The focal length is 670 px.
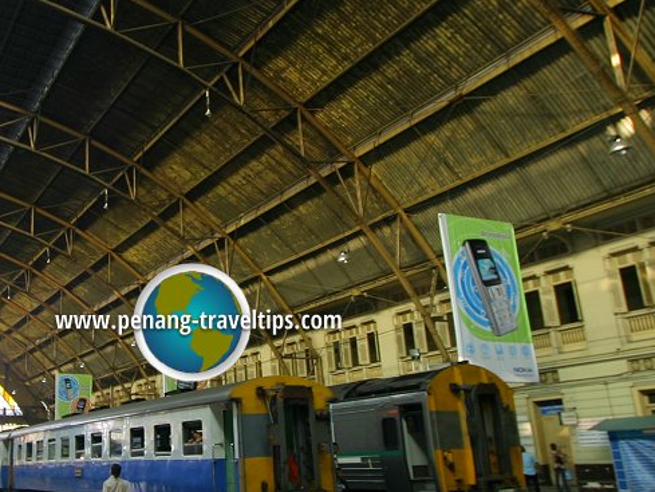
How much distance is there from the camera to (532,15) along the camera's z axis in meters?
17.6

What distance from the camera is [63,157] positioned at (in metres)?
26.2

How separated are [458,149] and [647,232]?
19.9 feet

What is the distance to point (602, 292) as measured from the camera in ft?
76.5

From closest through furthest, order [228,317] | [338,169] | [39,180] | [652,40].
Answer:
[228,317]
[652,40]
[338,169]
[39,180]

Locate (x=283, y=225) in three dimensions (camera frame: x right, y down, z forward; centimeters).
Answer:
(-197, -80, 2743)

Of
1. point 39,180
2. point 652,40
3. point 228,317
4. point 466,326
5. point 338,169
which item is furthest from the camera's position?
point 39,180

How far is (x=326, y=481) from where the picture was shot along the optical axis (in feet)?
43.1

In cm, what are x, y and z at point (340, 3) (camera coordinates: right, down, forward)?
(20, -629, 1797)

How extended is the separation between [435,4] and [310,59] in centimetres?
383

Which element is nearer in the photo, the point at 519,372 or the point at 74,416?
the point at 519,372

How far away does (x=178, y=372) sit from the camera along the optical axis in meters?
10.8

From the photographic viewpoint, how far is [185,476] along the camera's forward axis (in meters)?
13.2

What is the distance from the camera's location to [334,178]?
24215mm

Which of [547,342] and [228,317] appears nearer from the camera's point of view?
[228,317]

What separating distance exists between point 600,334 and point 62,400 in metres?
22.3

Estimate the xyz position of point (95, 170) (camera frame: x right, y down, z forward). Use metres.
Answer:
(-9.66, -3.12, 26.50)

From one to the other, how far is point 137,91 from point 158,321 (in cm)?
1257

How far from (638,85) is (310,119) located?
332 inches

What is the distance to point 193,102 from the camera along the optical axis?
21348mm

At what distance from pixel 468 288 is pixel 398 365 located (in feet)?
46.0

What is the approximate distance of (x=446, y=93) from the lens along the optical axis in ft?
65.7
